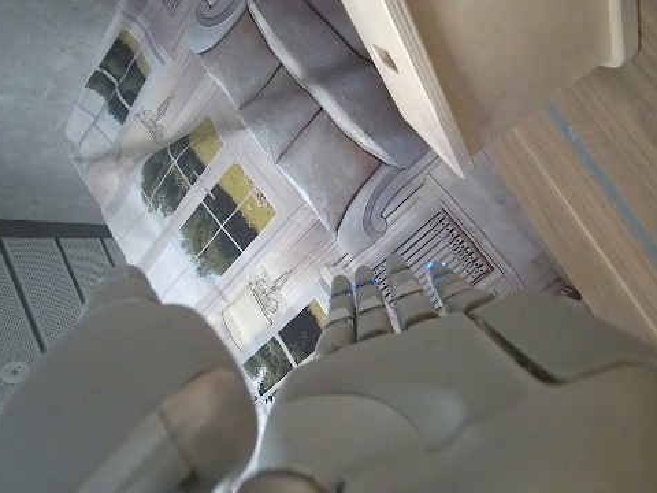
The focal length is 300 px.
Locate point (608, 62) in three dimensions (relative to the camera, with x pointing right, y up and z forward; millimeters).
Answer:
(174, 105, 193)

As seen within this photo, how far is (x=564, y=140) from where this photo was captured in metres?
0.305

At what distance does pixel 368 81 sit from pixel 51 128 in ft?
3.800

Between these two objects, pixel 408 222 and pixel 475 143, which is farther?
pixel 408 222

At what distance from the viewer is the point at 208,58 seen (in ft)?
2.506

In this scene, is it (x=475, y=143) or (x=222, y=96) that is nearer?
(x=475, y=143)

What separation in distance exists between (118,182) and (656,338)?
1.101m

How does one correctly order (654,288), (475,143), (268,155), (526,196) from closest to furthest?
1. (475,143)
2. (654,288)
3. (526,196)
4. (268,155)

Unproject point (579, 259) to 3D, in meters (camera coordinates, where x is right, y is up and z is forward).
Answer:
(0.348, -0.017, 0.424)

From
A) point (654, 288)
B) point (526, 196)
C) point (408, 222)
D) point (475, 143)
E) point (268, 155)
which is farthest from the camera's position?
point (268, 155)

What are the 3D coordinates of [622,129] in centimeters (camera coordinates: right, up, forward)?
(21.7, 7.9, 22.9)

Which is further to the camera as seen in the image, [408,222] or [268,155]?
[268,155]

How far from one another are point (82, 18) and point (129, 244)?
1.995 ft

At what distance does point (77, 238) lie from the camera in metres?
1.489

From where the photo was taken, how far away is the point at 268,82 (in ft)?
2.368

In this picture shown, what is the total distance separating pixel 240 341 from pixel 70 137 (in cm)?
80.5

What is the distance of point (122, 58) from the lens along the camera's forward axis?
84.2cm

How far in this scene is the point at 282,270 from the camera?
67.8 cm

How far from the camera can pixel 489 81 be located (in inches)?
7.17

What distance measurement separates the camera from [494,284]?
0.535m

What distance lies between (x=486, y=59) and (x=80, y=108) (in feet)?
3.711

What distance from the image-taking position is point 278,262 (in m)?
0.683

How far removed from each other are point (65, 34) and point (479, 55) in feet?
3.884
